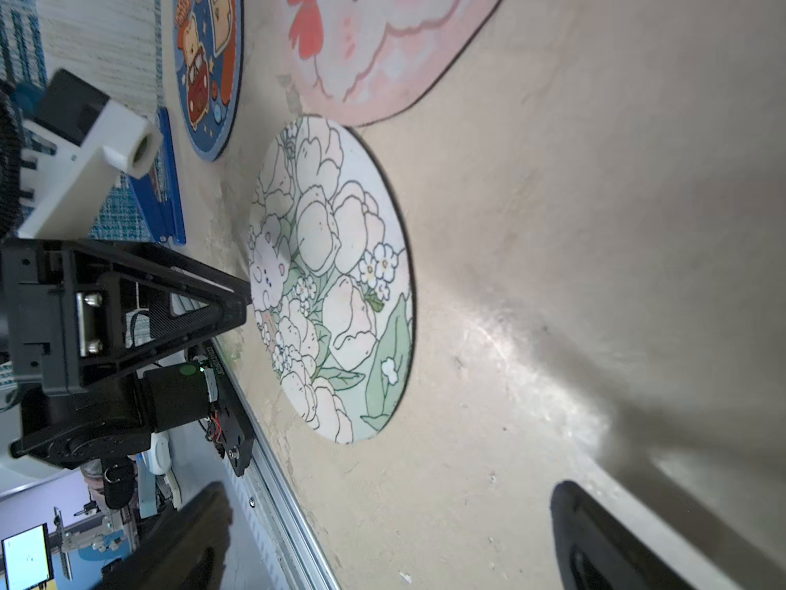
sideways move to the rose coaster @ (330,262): 4 cm to the left
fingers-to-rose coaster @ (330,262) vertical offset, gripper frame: 2 cm up
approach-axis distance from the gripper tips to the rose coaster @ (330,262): 13 cm
